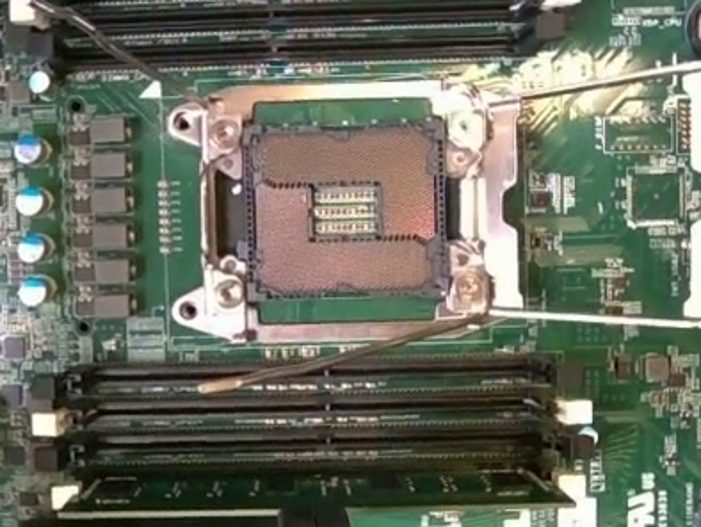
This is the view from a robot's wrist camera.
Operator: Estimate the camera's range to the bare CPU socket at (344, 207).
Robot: The bare CPU socket at (344, 207) sits about 0.209 m away.
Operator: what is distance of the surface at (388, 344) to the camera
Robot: 0.212 m.
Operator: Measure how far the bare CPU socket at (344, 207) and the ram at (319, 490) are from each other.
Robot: Estimated: 0.081 m.
